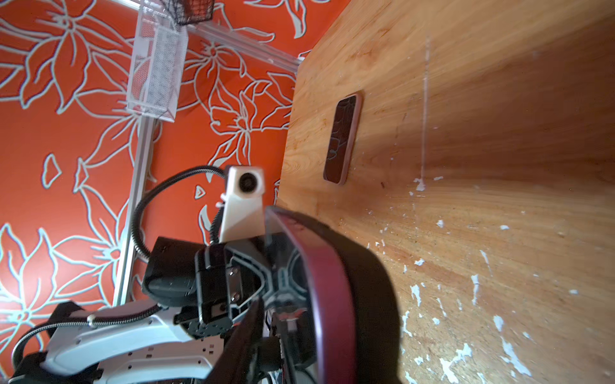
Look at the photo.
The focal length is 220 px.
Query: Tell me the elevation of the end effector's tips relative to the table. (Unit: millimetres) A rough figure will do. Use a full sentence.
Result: To bring its tips level with the table, the hand must descend 168 millimeters.
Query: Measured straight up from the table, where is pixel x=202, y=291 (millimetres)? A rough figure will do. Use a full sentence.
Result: Pixel x=202, y=291 is 205 millimeters above the table.
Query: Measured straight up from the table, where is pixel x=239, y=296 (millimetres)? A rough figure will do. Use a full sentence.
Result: Measured up from the table, pixel x=239, y=296 is at 175 millimeters.
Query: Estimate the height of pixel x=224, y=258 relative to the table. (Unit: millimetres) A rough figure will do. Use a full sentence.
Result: Measured up from the table, pixel x=224, y=258 is at 191 millimeters.
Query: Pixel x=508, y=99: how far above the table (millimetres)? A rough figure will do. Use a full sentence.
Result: Pixel x=508, y=99 is 0 millimeters above the table.
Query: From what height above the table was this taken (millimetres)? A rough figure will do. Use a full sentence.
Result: The lens's height over the table is 210 millimeters.
